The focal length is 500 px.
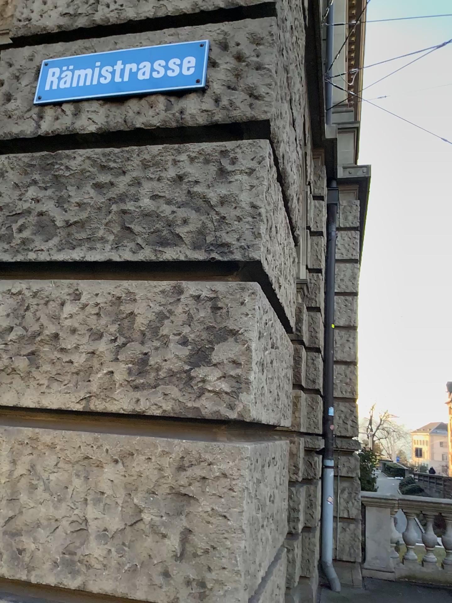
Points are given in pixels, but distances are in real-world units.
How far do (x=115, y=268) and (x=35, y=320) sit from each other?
1.08 ft

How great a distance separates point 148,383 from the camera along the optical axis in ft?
5.18

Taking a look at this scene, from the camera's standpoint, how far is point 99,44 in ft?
6.62

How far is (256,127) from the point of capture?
175 centimetres

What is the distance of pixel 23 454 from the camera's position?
161 centimetres

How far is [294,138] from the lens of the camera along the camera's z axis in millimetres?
1743

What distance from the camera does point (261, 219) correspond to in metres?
1.69

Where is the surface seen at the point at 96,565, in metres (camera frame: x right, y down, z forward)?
(-0.38, 0.79, 1.47)

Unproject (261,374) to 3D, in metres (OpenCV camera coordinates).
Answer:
(0.13, 0.28, 1.74)

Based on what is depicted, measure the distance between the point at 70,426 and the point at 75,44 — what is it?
1529 millimetres

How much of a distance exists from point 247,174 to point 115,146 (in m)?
0.55

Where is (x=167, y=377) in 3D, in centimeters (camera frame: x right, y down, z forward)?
(-18, 26, 157)

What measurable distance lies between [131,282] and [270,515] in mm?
1042

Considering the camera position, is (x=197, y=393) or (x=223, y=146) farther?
(x=223, y=146)

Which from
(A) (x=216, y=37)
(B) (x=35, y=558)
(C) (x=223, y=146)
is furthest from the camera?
(A) (x=216, y=37)

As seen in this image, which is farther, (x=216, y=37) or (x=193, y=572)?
(x=216, y=37)

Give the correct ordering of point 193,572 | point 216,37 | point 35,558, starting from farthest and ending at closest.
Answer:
point 216,37 > point 35,558 > point 193,572

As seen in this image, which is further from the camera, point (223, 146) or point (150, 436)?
point (223, 146)

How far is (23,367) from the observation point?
67.0 inches

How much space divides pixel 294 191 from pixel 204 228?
0.34m

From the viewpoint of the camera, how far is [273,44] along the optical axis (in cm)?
181

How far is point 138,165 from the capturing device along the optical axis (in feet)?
5.94

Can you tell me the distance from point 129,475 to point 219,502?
29 centimetres
